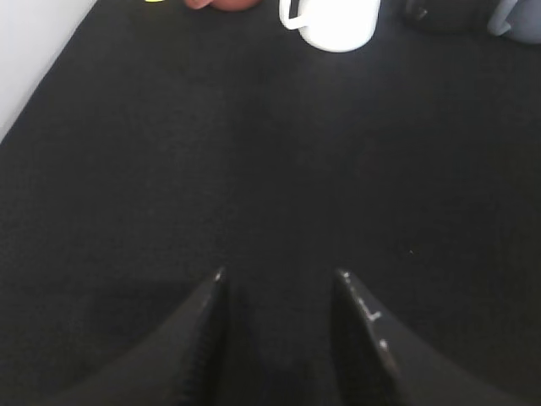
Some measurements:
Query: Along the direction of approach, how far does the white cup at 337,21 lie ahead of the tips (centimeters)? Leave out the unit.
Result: 35.4
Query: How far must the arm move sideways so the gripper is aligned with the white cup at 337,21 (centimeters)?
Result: 6.3 to the right
